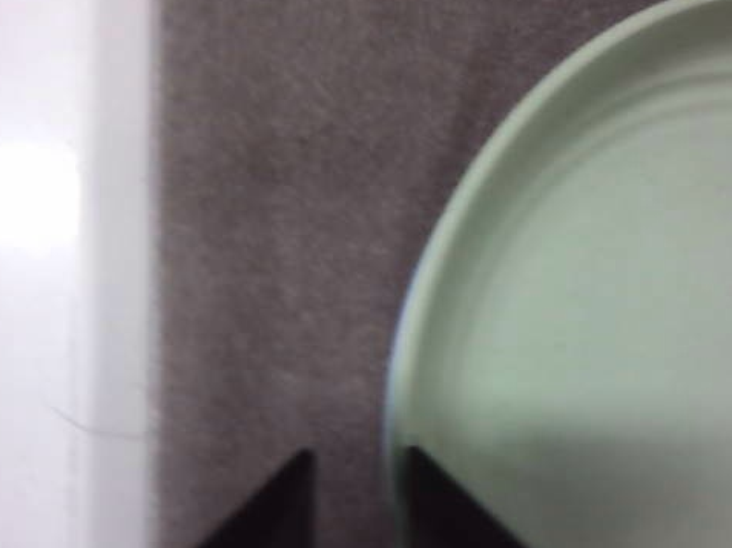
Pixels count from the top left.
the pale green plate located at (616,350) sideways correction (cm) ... right: 6.4
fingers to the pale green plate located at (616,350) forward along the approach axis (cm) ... 5.5
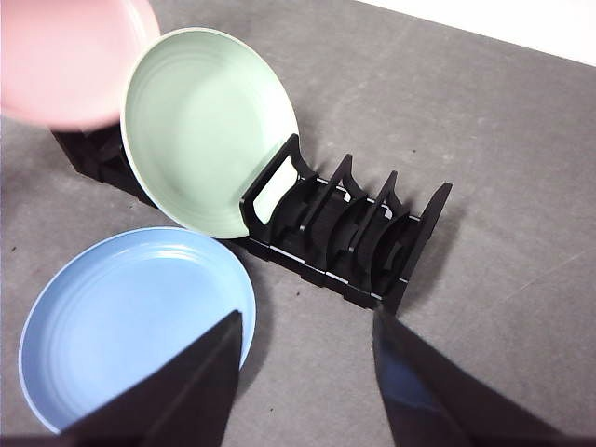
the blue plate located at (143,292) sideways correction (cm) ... left: 15.4
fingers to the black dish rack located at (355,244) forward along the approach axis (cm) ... 21.6
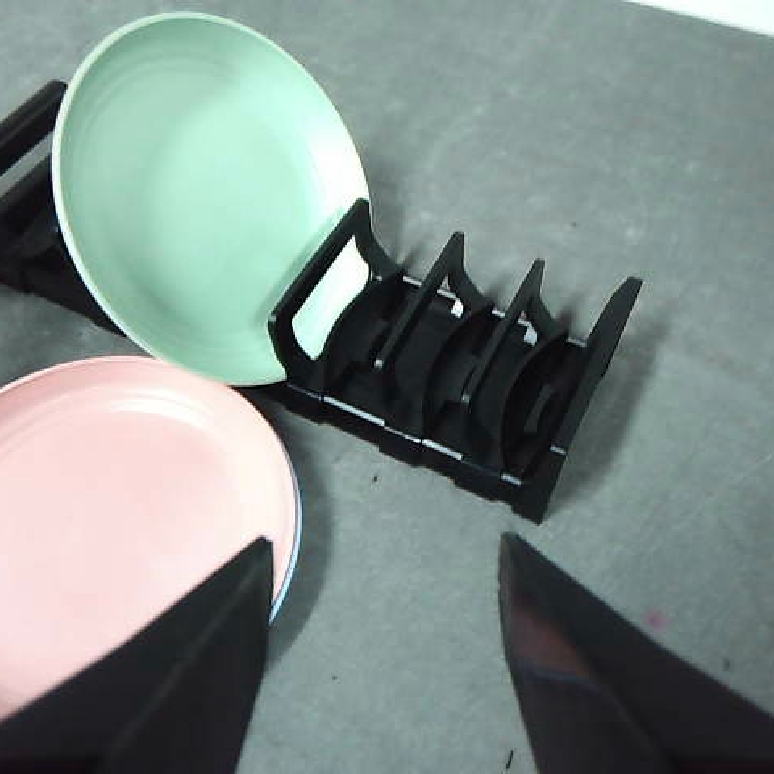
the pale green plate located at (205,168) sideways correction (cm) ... left: 10.1
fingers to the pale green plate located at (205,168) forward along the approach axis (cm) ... 33.0
